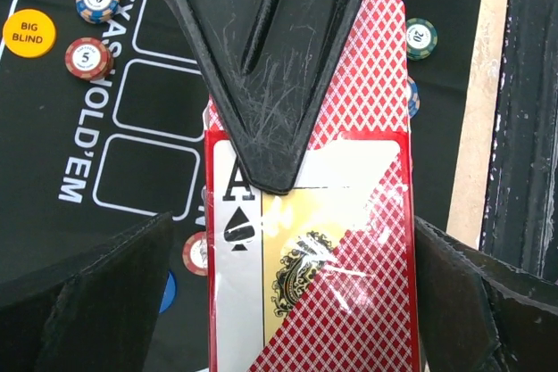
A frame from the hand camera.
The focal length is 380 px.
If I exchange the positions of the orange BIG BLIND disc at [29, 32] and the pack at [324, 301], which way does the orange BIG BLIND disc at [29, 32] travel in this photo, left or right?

right

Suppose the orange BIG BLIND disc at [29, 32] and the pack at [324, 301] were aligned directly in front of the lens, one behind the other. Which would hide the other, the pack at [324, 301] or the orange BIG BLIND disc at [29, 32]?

the pack

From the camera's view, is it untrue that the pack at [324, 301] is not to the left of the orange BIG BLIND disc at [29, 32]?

no

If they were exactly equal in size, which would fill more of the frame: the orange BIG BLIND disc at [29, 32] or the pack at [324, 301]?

the pack

